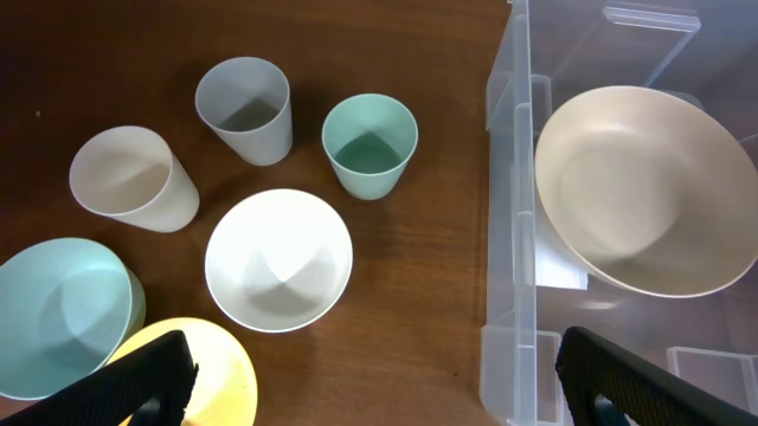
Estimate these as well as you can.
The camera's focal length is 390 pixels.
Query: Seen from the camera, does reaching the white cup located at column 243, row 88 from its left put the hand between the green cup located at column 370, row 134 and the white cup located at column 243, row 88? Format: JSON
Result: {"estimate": "no"}
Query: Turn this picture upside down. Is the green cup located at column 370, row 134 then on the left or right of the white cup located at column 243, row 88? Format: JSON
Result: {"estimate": "left"}
